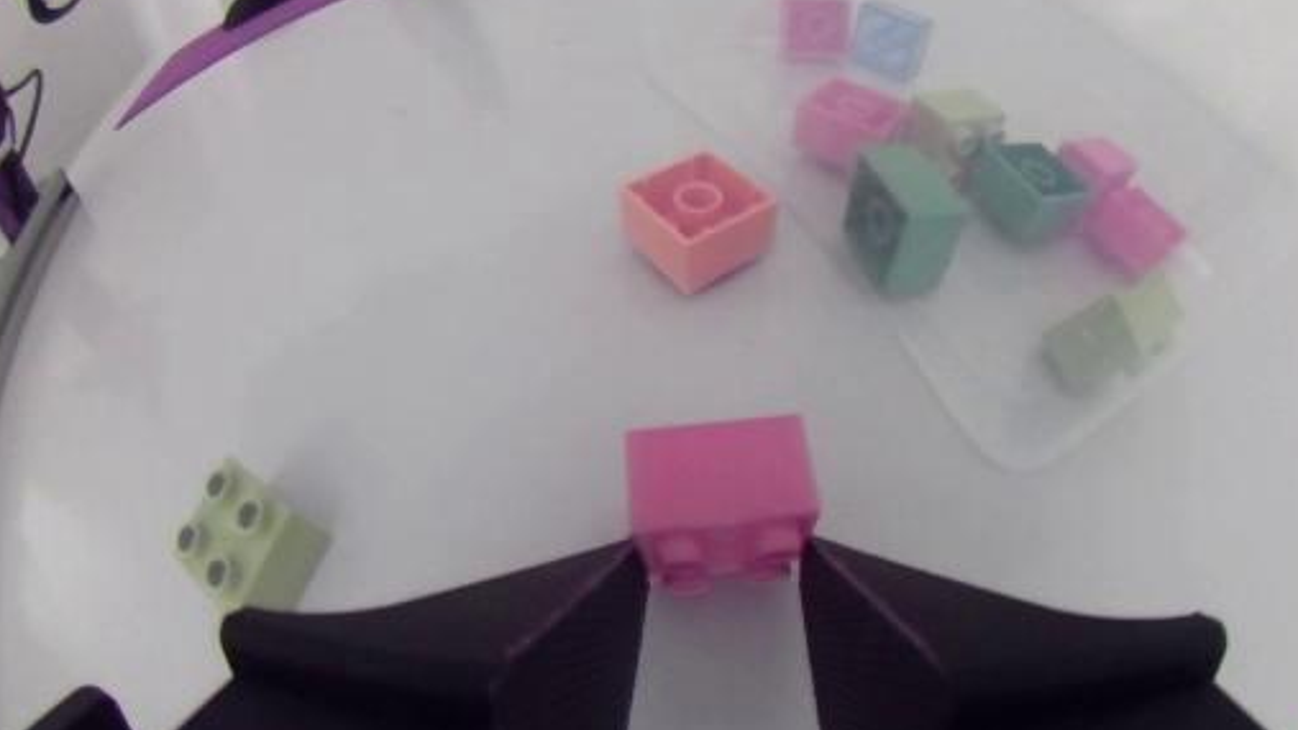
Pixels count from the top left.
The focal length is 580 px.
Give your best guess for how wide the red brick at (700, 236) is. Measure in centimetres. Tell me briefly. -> The red brick at (700, 236) is approximately 3.7 cm in width.
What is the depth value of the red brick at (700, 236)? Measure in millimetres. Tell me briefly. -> From where the picture was taken, the red brick at (700, 236) is about 142 mm away.
